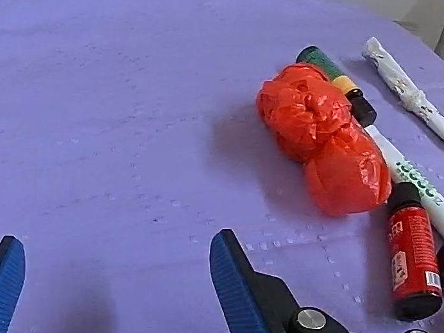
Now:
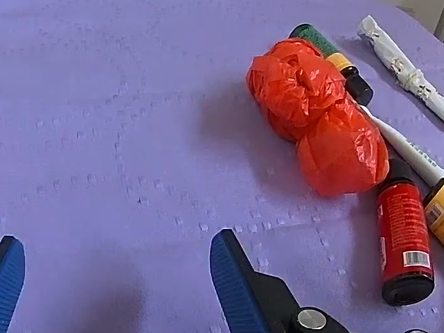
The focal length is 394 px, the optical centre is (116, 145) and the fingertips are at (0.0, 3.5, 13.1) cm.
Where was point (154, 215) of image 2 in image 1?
[169, 234]
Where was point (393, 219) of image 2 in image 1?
[403, 241]
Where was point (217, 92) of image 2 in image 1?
[228, 113]
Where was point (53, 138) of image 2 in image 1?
[71, 158]
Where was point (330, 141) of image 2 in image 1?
[336, 163]
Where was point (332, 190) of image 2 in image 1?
[337, 210]
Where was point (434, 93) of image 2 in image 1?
[435, 113]
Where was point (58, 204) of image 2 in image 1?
[77, 222]
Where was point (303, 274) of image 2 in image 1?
[309, 287]
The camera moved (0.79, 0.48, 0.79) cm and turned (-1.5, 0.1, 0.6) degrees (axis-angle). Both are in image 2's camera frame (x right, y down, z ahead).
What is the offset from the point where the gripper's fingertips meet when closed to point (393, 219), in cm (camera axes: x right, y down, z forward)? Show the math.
Match in image 1: (403, 241)
Lens distortion: too large to triangulate
Estimated depth ≈ 14.0 cm
Right of the camera ≈ 12.2 cm
Down from the camera ≈ 3.3 cm
Offset = (right, down, depth) − fingertips = (12.2, 3.3, 14.0) − (0.0, 3.5, 13.1) = (12.2, -0.2, 0.9) cm
Would the fingertips close on that exact spot? no
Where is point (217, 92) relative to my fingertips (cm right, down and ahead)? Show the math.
Match in image 1: (228, 113)
Lens distortion: small
With the camera's turn undone = (228, 113) rotated by (1.5, -0.1, -0.6) degrees = (227, 101)
Disparity in x = 227 − 217 = 10 px
Pixels from centre = 227 − 116 = 111 px
Depth = (focal length × move right − pixels from centre × move ahead) ÷ disparity = (394 × 0.79 − 111 × 0.79) ÷ 10 = (311.26 − 87.69) ÷ 10 = 223.57 ÷ 10 = 22.4 cm
Right of the camera ≈ 5.9 cm
Down from the camera ≈ -3.1 cm
Offset = (right, down, depth) − fingertips = (5.9, -3.1, 22.4) − (0.0, 3.5, 13.1) = (5.9, -6.6, 9.3) cm
Would the fingertips close on that exact spot? no
